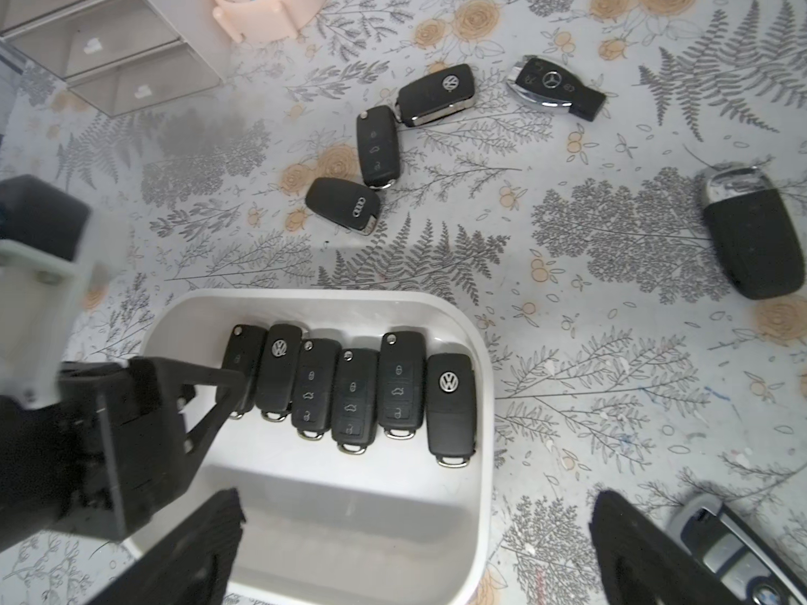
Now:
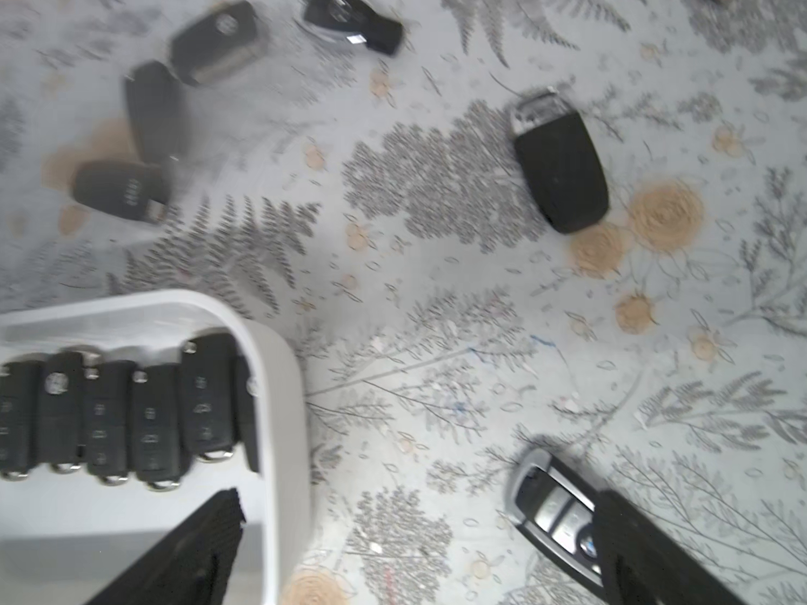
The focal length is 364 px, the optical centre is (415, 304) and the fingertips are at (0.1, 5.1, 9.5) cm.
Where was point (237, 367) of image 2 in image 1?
[429, 364]
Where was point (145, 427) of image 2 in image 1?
[347, 397]
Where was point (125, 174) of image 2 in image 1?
[355, 192]
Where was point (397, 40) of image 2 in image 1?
[596, 108]
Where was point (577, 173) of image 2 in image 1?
[773, 245]
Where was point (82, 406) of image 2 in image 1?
[298, 370]
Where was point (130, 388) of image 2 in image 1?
[338, 363]
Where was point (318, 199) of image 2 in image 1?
[508, 233]
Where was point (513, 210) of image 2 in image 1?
[697, 269]
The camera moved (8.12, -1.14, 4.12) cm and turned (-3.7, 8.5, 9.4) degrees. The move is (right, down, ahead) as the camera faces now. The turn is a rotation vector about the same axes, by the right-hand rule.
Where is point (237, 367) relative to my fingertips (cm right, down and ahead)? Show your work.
In image 1: (429, 364)
Lens distortion: small
Without the rotation = (429, 364) rotated by (3.7, -8.5, -9.4) degrees = (383, 342)
Shift in x = 383 - 237 = 146 px
Pixels from centre = 383 - 415 = -32 px
Depth = (focal length * move right - pixels from centre * move ahead) / shift = (364 * 8.12 - (-32) * 4.12) / 146 = (2955.68 - (-131.84)) / 146 = 3087.52 / 146 = 21.1 cm
Right of the camera ~ -10.4 cm
Down from the camera ~ 3.5 cm
Offset = (right, down, depth) - fingertips = (-10.4, 3.5, 21.1) - (0.1, 5.1, 9.5) = (-10.5, -1.6, 11.6) cm
Between the fingers? no
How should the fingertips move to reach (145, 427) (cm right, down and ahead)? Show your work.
In image 1: (347, 397)
Lens distortion: small
Without the rotation = (347, 397) rotated by (3.7, -8.5, -9.4) degrees = (306, 390)
Shift in x = 306 - 145 = 161 px
Pixels from centre = 306 - 415 = -109 px
Depth = (focal length * move right - pixels from centre * move ahead) / shift = (364 * 8.12 - (-109) * 4.12) / 161 = (2955.68 - (-449.08)) / 161 = 3404.76 / 161 = 21.1 cm
Right of the camera ~ -15.6 cm
Down from the camera ~ 6.7 cm
Offset = (right, down, depth) - fingertips = (-15.6, 6.7, 21.1) - (0.1, 5.1, 9.5) = (-15.7, 1.6, 11.6) cm
Between the fingers? no
